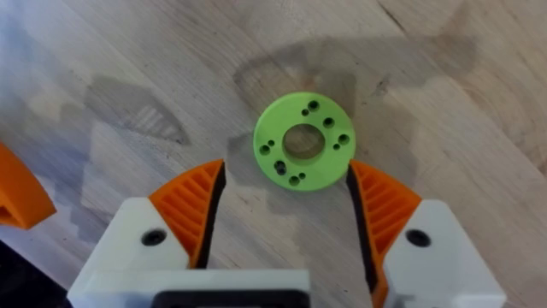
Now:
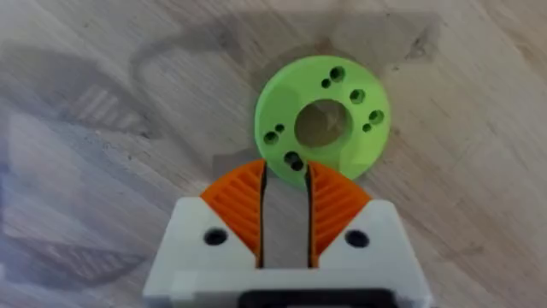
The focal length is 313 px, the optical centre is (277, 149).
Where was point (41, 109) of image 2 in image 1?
[113, 119]
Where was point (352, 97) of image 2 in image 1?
[325, 123]
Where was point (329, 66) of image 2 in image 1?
[307, 99]
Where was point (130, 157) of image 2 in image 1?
[167, 157]
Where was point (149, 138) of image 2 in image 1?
[182, 144]
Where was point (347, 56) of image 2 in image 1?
[326, 92]
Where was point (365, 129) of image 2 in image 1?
[335, 148]
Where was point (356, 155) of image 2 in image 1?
[329, 167]
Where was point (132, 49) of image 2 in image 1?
[174, 82]
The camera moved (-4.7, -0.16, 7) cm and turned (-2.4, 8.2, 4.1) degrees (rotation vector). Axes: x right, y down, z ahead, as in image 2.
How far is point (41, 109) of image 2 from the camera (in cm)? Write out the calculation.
Same point in image 1: (113, 119)
Lens distortion: small
With the camera's turn undone = (113, 119) rotated by (2.4, -8.2, -4.1) degrees = (47, 117)
Disparity in y = 117 - 109 = 8 px, too small to triangulate
Estimated depth ≈ 20.7 cm
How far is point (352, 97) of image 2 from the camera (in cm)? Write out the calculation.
Same point in image 1: (325, 123)
Lens distortion: small
With the camera's turn undone = (325, 123) rotated by (2.4, -8.2, -4.1) degrees = (278, 108)
Disparity in x = 278 - 352 = -74 px
Pixels from centre = 278 - 277 = 1 px
Depth = (focal length · move right - pixels from centre · move ahead) / disparity = (313 · (-4.7) - 1 · 7) / (-74) = (-1471.1 - 7) / (-74) = -1478.1 / (-74) = 20.0 cm
